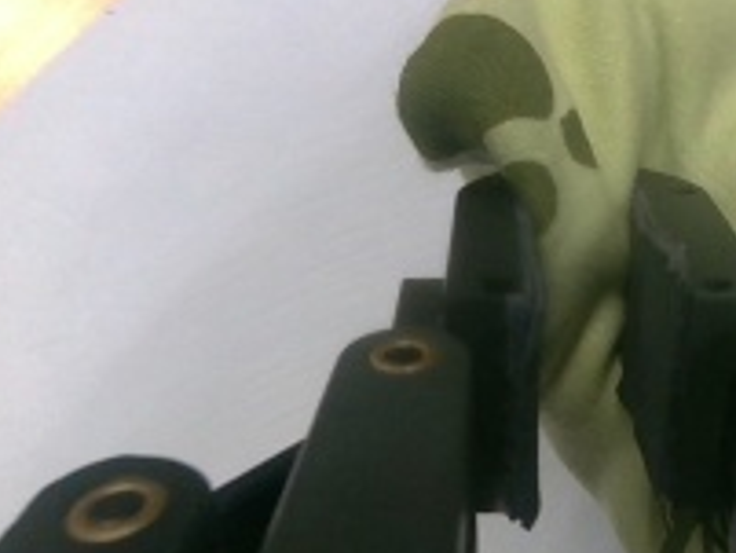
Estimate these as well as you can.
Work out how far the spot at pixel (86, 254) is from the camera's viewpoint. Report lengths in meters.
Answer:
0.24 m
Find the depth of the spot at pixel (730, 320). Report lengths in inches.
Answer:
3 in
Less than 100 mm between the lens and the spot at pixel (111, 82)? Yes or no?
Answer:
no
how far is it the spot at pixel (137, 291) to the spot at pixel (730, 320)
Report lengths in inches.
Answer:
7 in
